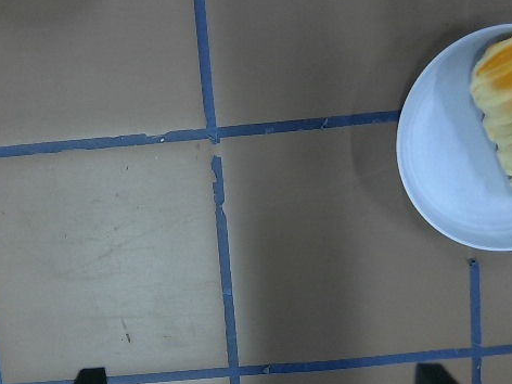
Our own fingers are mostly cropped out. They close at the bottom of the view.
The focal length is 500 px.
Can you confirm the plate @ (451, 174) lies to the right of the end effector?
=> yes
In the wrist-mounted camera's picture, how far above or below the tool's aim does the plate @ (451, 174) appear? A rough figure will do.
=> Jog 4 cm up.
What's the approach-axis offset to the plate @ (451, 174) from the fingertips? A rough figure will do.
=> It's 32 cm.
